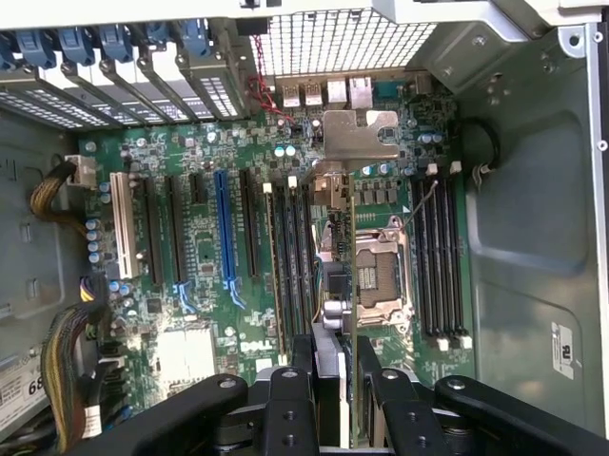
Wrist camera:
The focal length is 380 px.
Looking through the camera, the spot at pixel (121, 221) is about 299 mm away.
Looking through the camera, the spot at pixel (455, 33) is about 212 mm away.
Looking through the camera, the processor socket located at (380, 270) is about 319 mm away.
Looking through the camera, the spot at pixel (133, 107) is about 262 mm away.
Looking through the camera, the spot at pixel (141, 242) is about 312 mm away.
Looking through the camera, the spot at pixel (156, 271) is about 306 mm away.
